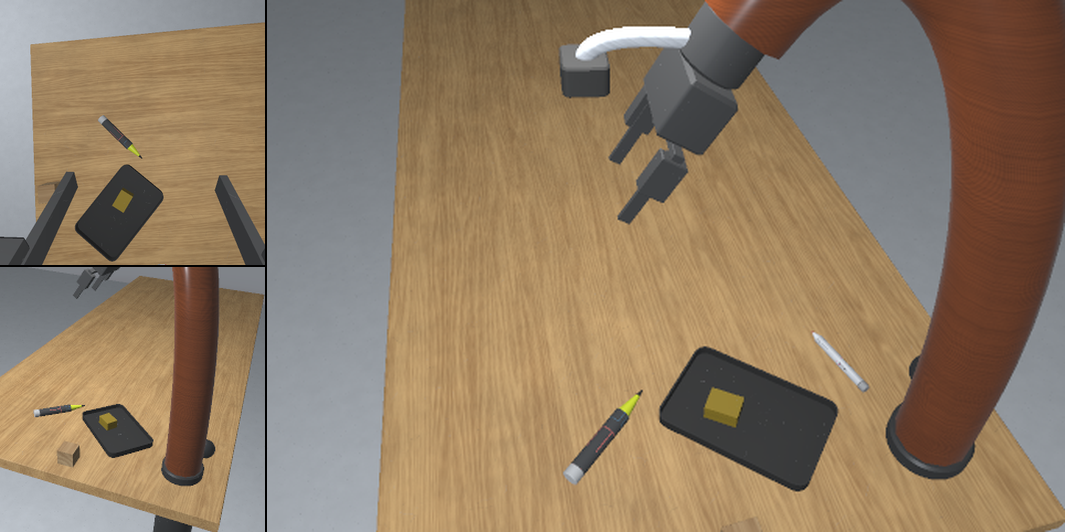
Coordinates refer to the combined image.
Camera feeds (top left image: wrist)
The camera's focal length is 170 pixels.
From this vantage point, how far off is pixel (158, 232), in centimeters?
The depth is 37.8 centimeters.
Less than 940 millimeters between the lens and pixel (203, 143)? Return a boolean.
True
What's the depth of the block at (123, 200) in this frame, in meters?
Looks like 0.368 meters.
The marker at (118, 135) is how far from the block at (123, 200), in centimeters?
Best guess: 13.9 centimeters.
